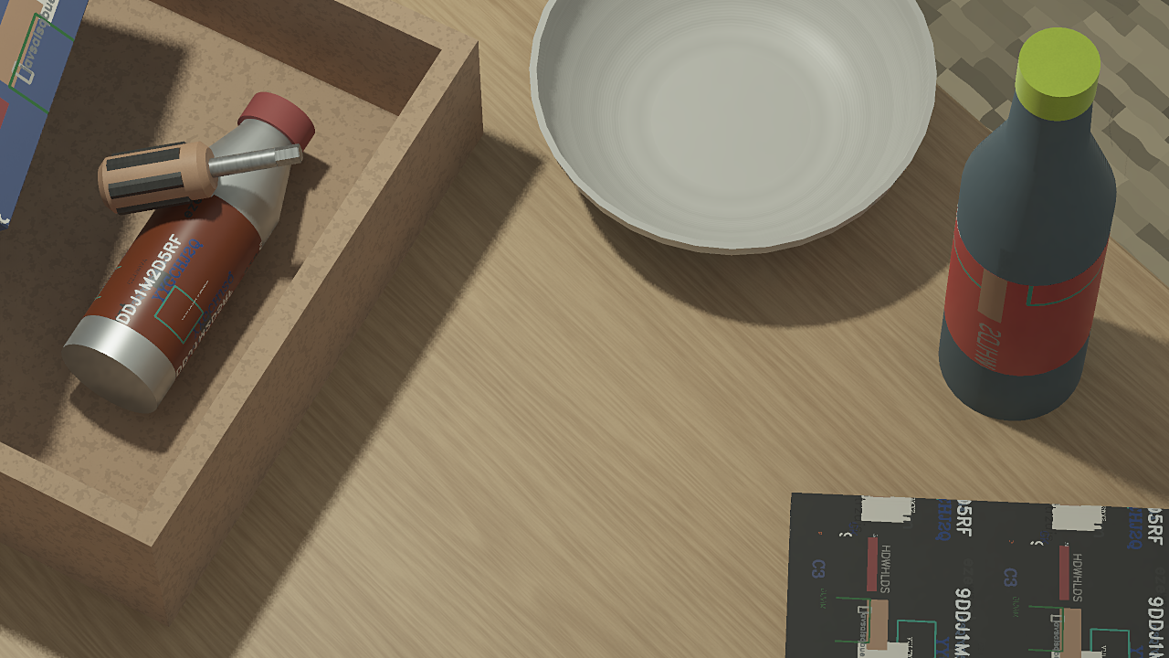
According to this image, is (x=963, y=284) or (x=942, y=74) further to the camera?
(x=942, y=74)

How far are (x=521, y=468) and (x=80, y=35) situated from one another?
0.281m

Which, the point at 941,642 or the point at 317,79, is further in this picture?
the point at 317,79

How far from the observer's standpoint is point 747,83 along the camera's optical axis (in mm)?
1876

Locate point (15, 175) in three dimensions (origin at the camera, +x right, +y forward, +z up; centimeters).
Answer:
(-22.3, 172.2, 6.0)

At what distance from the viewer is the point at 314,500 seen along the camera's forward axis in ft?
5.869

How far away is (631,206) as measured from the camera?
72.21 inches

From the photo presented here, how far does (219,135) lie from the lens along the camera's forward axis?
1.867m

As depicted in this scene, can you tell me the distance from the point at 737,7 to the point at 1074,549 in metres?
0.291

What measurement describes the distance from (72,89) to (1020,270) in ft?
1.430

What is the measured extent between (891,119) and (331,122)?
23.7 cm

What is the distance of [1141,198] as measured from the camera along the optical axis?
2652 millimetres

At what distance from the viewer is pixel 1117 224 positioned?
2644 millimetres

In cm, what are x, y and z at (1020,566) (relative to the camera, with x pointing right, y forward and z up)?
(17.4, 175.5, -9.5)

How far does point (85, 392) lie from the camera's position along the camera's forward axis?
181.0 centimetres

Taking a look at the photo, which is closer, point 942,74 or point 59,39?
point 59,39

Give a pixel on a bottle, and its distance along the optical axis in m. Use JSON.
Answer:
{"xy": [184, 269], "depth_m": 1.787}

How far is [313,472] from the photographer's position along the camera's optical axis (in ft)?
5.888
